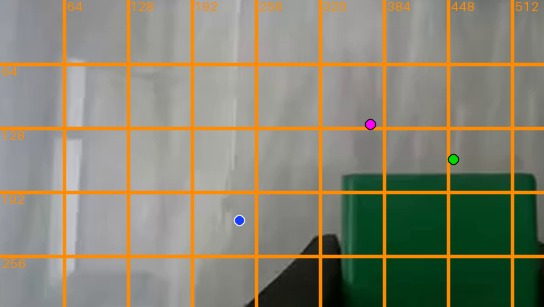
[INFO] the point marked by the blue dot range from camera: 118 mm
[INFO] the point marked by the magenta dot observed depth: 119 mm
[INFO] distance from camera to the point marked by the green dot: 117 mm
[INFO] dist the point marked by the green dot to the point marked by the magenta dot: 19 mm
